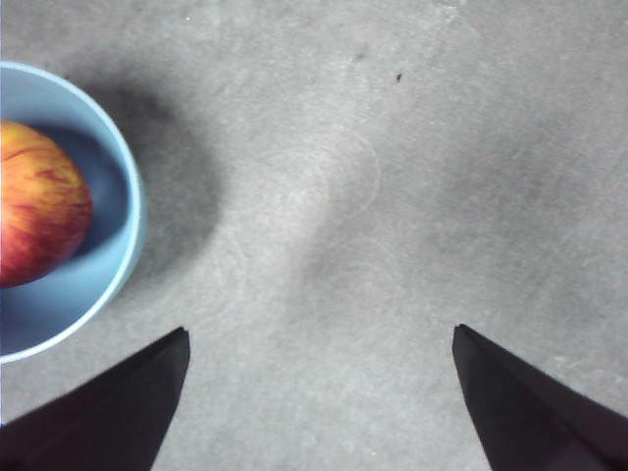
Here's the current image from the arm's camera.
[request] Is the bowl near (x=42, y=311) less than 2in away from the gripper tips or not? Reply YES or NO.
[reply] NO
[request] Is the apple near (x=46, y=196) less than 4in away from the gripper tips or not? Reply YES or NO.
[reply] NO
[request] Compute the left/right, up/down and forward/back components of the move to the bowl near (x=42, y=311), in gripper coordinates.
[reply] left: 4.9in; down: 1.2in; forward: 2.7in
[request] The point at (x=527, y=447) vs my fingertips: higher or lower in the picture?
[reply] lower
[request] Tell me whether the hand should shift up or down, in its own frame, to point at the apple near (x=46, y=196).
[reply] up
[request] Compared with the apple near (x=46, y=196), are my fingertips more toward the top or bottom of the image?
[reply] bottom
